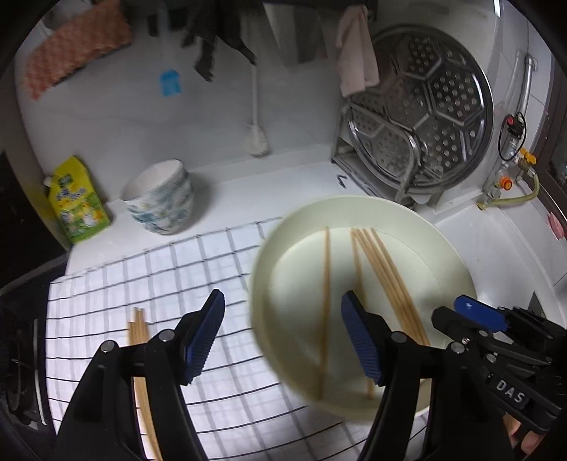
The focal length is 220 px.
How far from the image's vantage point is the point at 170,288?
27.9 cm

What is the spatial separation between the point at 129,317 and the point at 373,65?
0.558 meters

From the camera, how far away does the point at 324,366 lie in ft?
0.670

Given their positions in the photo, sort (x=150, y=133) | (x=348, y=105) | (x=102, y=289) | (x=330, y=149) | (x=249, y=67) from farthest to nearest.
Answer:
(x=330, y=149), (x=348, y=105), (x=150, y=133), (x=249, y=67), (x=102, y=289)

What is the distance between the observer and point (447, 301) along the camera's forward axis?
24.1cm

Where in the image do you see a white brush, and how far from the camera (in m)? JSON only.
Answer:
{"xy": [257, 138], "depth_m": 0.391}

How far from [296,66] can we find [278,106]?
9.2cm

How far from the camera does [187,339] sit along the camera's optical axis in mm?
72

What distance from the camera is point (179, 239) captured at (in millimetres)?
311

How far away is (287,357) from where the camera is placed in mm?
210

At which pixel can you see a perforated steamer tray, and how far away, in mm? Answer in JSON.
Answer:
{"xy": [422, 117], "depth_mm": 251}

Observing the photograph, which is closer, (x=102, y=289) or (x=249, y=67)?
(x=102, y=289)

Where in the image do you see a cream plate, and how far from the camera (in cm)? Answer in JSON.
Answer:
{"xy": [439, 248], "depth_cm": 26.0}

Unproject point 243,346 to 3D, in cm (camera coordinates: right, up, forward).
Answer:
(-4.8, -13.2, 23.7)

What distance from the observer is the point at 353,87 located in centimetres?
28.6

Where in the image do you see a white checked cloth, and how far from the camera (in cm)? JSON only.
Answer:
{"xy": [142, 284], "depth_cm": 27.6}

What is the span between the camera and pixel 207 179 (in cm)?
42.2

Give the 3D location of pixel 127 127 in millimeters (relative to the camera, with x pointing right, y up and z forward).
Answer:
(-280, 198, 279)

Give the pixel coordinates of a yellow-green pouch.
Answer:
(76, 202)

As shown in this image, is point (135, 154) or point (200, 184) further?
point (200, 184)

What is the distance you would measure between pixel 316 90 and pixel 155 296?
1.546 ft

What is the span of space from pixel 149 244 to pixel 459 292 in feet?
1.638
